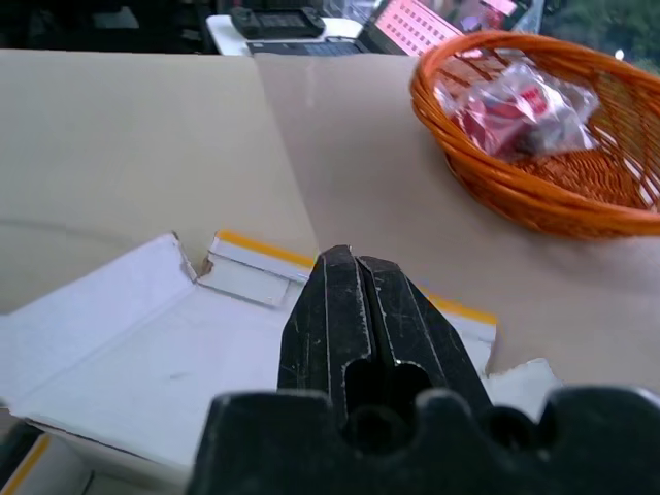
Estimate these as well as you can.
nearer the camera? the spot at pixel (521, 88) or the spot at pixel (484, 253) Between the spot at pixel (521, 88) and the spot at pixel (484, 253), the one that comes first in depth is the spot at pixel (484, 253).
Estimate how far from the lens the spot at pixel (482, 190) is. In this image, the depth of the spot at pixel (482, 190) is roughly 0.299 meters.
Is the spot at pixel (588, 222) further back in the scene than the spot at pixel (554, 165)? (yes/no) no
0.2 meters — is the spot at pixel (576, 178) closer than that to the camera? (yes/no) no
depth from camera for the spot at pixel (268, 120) Relative to the camera, the spot at pixel (268, 120) sits at a depth of 0.373 meters.
